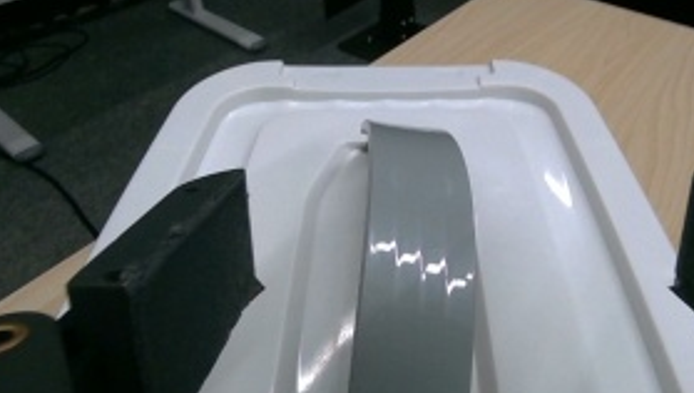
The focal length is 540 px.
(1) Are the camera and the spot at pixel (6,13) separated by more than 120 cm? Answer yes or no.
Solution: yes
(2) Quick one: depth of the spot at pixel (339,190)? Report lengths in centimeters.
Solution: approx. 18.7 cm
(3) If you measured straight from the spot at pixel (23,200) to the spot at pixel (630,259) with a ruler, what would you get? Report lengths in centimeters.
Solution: approx. 152.3 cm
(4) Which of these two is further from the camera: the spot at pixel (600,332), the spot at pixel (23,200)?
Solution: the spot at pixel (23,200)
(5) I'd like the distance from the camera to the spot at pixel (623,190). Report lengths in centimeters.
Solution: approx. 16.9 cm
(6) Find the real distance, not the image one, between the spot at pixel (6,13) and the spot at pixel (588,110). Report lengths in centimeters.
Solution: approx. 227.0 cm
